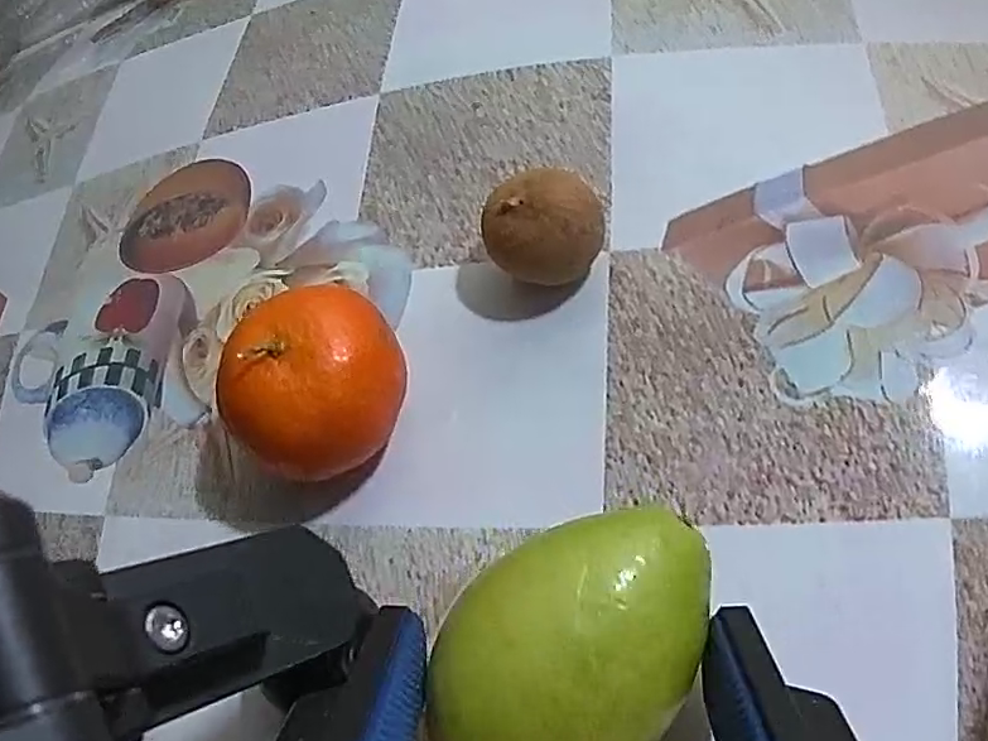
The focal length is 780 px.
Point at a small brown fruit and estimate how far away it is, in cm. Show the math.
Location: (543, 219)
Edge pixels: (481, 227), (603, 227)
Size in the image = 603 - 481 = 122 px
Actual size ~ 2.5 cm
Distance from the camera = focal length * actual size / size in the image = 780 * 2.5 / 122 = 16.0 cm
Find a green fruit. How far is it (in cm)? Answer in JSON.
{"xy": [563, 663], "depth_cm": 10.5}
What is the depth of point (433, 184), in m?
0.188
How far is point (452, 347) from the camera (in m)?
0.168
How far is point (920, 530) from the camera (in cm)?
13.0
